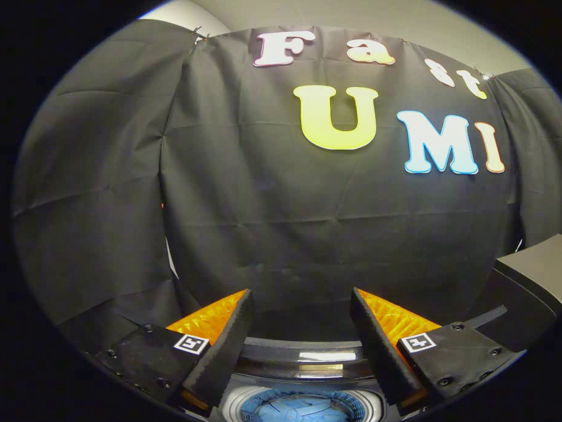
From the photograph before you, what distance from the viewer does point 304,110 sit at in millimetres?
646

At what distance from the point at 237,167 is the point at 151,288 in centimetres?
55.1

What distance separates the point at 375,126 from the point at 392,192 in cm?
29.9

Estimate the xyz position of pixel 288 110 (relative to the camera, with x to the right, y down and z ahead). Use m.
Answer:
(0.016, -0.422, 0.647)

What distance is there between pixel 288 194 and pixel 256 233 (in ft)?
0.624

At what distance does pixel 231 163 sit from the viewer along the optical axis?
0.648m

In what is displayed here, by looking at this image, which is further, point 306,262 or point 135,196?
point 306,262

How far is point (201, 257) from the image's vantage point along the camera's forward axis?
65.4cm

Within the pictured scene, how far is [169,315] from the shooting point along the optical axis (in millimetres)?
539

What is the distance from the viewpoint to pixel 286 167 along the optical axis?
2.185 ft

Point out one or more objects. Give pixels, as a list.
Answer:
- light blue garment (300, 411)
- washing machine (306, 356)

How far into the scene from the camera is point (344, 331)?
72.1cm

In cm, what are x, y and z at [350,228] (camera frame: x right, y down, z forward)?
(24.4, 7.0, 67.4)

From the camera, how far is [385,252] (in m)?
0.666

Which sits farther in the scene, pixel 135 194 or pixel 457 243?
pixel 457 243

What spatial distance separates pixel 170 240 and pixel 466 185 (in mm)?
1174

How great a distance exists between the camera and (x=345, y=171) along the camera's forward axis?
2.176 feet
